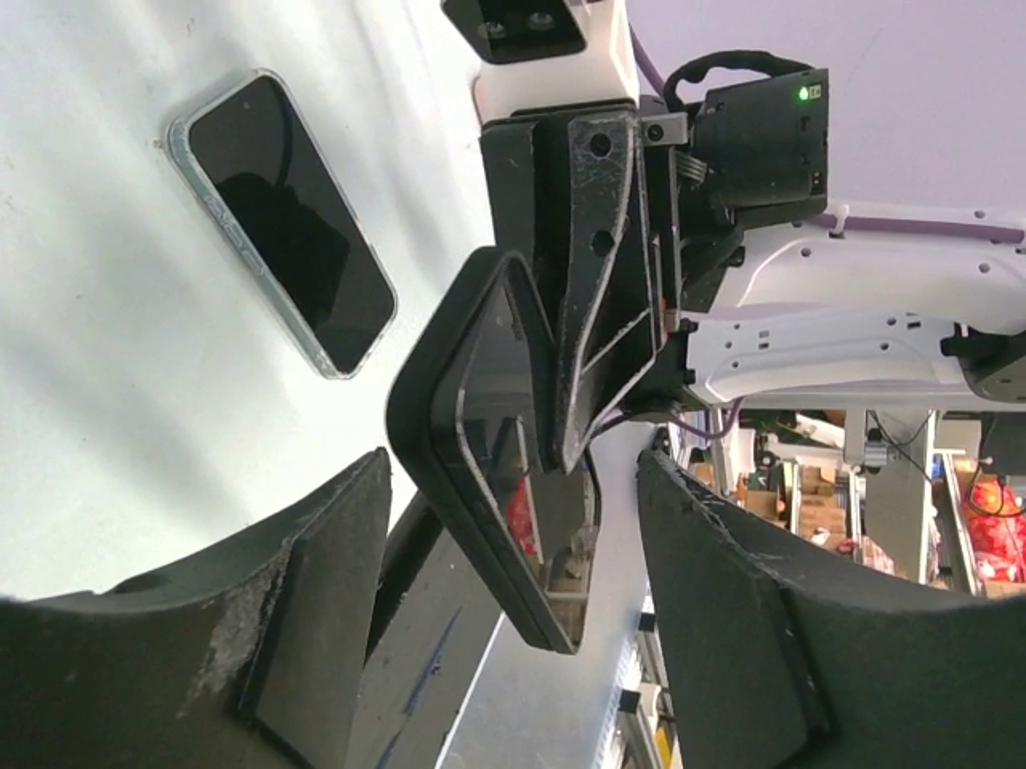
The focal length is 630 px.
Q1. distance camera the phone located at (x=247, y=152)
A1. 28.5 centimetres

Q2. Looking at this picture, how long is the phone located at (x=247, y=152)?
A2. 14.6 centimetres

